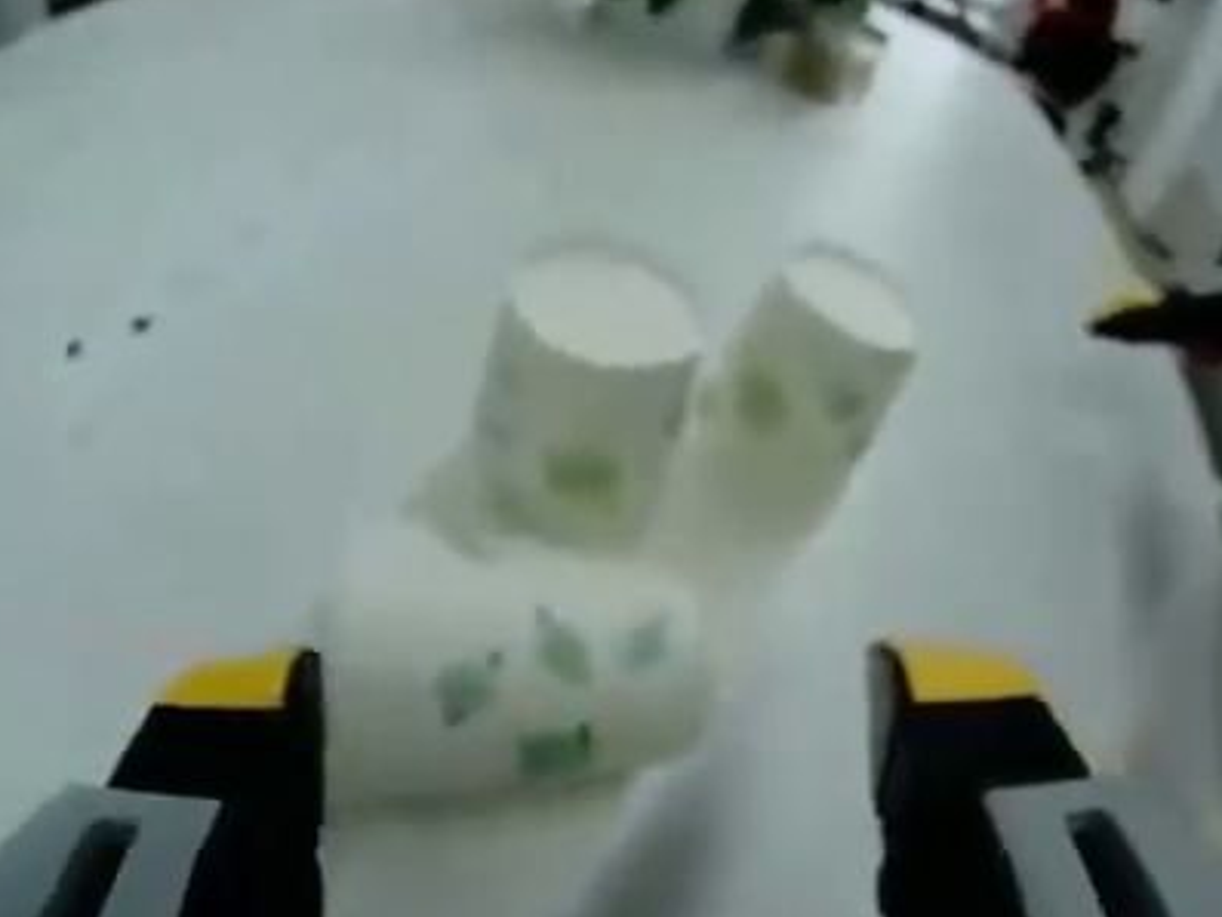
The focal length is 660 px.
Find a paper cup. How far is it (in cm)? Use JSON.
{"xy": [583, 404], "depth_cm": 15.4}
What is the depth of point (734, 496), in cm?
22.1
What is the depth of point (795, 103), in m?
0.573
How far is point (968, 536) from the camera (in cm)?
24.0
